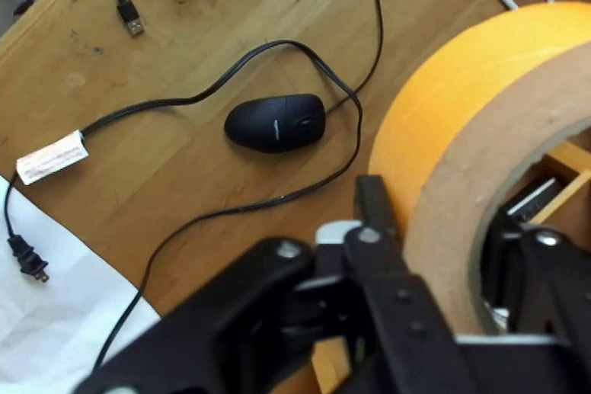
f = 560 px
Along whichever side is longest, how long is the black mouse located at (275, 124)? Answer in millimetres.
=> approximately 109mm
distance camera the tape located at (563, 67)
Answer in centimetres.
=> approximately 12.4cm
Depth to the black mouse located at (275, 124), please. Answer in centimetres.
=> approximately 57.6cm
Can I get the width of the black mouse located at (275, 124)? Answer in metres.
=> approximately 0.058m
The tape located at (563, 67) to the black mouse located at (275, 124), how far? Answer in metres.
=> approximately 0.462m
